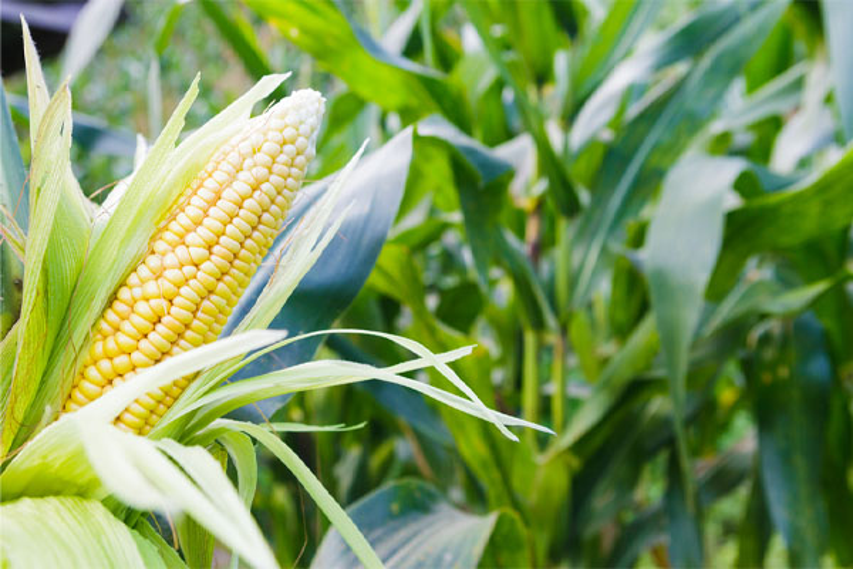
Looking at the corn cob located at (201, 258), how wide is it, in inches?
1.7 inches
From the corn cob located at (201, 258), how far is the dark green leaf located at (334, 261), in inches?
4.2 inches
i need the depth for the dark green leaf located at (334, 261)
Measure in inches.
21.1 inches
